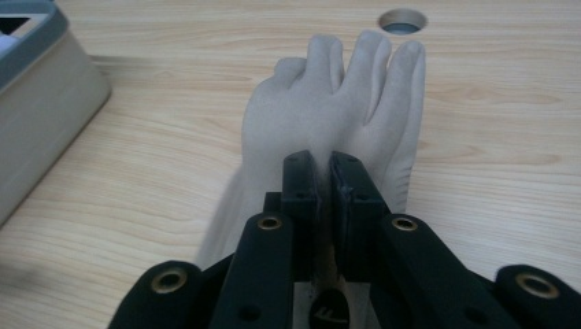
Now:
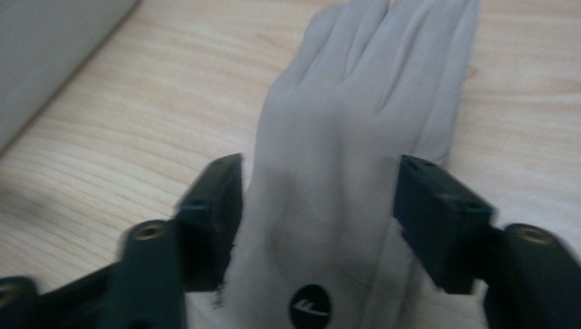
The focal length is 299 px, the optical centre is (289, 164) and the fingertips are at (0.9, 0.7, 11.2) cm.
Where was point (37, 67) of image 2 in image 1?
[27, 160]
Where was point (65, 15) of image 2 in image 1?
[51, 117]
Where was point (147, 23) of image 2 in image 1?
[116, 114]
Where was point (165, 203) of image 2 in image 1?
[140, 259]
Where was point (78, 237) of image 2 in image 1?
[68, 295]
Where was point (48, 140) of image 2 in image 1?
[36, 218]
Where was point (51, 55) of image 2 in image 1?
[39, 148]
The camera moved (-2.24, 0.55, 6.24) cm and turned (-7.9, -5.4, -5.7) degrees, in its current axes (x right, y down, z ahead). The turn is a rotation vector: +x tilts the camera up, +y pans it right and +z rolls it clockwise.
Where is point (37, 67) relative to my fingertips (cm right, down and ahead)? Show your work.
Same point in image 1: (27, 160)
Lens distortion: small
Without the rotation = (27, 160) rotated by (7.9, 5.4, 5.7) degrees = (73, 97)
Shift in x = 73 - 37 = 36 px
Pixels from centre = 73 - 289 = -216 px
Depth = (focal length * move right - pixels from centre * move ahead) / shift = (299 * (-2.24) - (-216) * 6.24) / 36 = (-669.76 - (-1347.84)) / 36 = 678.08 / 36 = 18.8 cm
Right of the camera ≈ -16.0 cm
Down from the camera ≈ -6.2 cm
From the fingertips = (right, down, depth) - fingertips = (-16.0, -6.2, 18.8) - (0.9, 0.7, 11.2) = (-16.9, -6.9, 7.6) cm
Between the fingers? no
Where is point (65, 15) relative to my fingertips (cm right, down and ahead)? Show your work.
Same point in image 1: (51, 117)
Lens distortion: small
Without the rotation = (51, 117) rotated by (7.9, 5.4, 5.7) degrees = (94, 57)
Shift in y = 57 - 15 = 42 px
Pixels from centre = 57 - 164 = -107 px
Depth = (focal length * move down - pixels from centre * move ahead) / shift = (299 * 0.55 - (-107) * 6.24) / 42 = (164.45 - (-667.68)) / 42 = 832.13 / 42 = 19.8 cm
Right of the camera ≈ -15.1 cm
Down from the camera ≈ -9.9 cm
From the fingertips = (right, down, depth) - fingertips = (-15.1, -9.9, 19.8) - (0.9, 0.7, 11.2) = (-16.0, -10.6, 8.6) cm
Between the fingers? no
